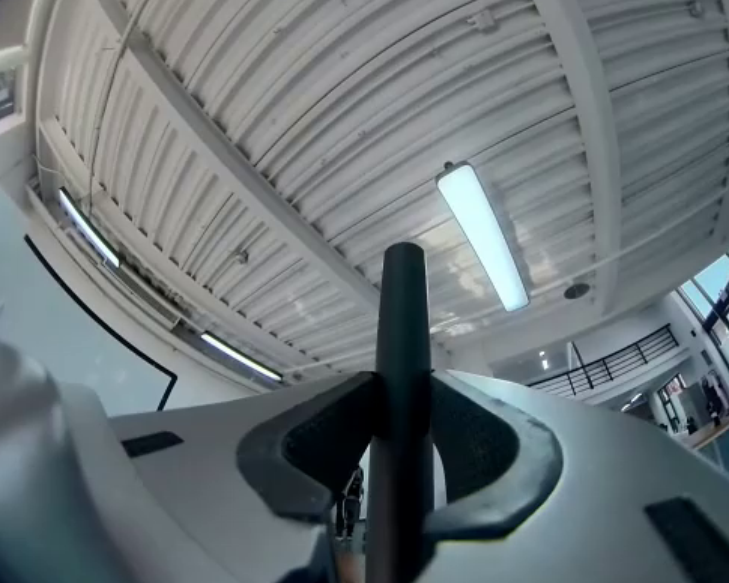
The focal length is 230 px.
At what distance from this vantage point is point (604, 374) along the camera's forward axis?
4.387 m

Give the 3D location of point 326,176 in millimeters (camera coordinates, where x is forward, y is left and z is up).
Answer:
(1309, 253, 706)

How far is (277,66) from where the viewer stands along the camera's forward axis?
85.4 cm

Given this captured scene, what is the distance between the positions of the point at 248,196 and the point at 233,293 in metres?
1.516

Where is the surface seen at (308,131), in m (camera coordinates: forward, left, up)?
(1.107, 0.351, 0.894)

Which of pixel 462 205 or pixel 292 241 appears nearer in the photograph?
pixel 462 205

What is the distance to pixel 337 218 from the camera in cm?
153.9

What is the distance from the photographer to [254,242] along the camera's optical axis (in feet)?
6.012

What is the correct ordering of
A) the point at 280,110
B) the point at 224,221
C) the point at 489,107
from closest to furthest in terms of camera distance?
the point at 489,107
the point at 280,110
the point at 224,221

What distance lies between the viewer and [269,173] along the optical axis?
4.417ft

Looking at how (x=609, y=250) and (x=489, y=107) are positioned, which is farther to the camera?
(x=609, y=250)

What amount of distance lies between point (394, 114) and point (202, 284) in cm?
263.6

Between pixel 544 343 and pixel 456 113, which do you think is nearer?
pixel 456 113

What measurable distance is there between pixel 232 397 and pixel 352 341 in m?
2.630

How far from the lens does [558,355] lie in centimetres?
543.7

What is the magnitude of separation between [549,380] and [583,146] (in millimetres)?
7540

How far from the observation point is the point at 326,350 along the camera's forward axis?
10.095ft

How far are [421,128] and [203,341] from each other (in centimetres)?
438.0

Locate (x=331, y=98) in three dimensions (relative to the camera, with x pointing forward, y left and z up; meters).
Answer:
(0.950, 0.216, 0.999)

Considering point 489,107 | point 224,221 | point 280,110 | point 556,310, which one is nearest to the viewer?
point 489,107

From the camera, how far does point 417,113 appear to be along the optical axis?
940mm

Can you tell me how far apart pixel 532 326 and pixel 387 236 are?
6.461ft

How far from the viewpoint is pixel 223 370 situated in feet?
11.135
